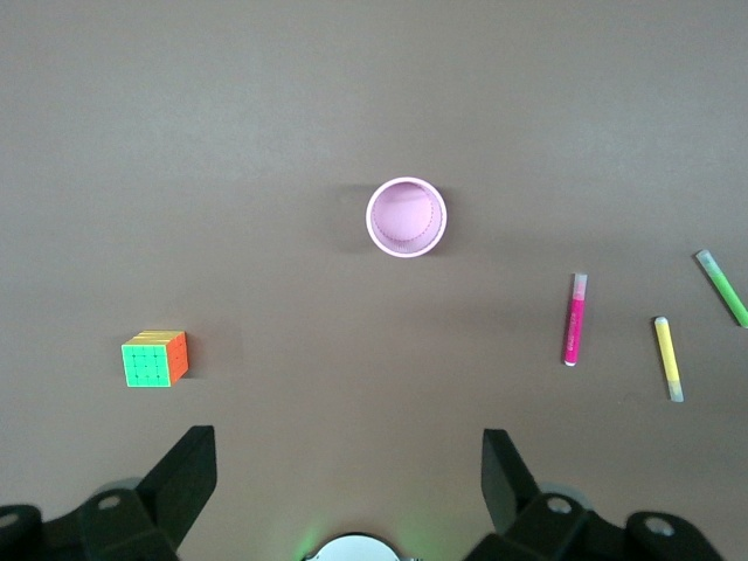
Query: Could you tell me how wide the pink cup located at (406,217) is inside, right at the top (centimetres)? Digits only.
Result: 8.1
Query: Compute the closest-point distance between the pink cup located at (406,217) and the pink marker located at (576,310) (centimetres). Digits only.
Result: 20.8
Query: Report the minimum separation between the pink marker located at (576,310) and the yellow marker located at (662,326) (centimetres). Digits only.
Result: 10.2
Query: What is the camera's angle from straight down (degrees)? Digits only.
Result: 12
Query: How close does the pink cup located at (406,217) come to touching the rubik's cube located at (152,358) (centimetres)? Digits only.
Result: 29.7
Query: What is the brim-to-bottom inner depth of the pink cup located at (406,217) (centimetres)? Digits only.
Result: 8.8
